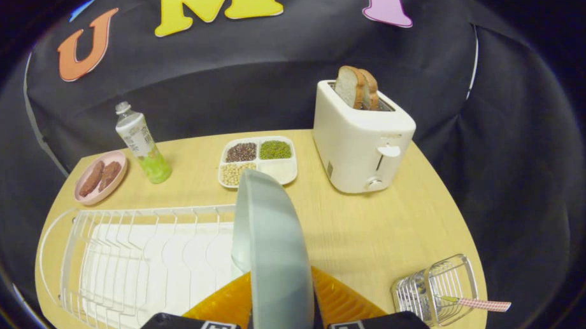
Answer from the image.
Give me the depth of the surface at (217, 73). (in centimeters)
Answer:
The surface at (217, 73) sits about 48.8 centimeters away.
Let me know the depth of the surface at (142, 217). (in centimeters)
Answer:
About 30.9 centimeters.
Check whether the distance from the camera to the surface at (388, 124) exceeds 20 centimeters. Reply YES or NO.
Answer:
YES.
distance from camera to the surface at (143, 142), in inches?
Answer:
Its depth is about 12.4 inches.
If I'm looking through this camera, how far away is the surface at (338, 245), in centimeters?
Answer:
Close to 29.6 centimeters.
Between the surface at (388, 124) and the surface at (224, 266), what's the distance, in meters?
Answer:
Somewhere around 0.343 meters.
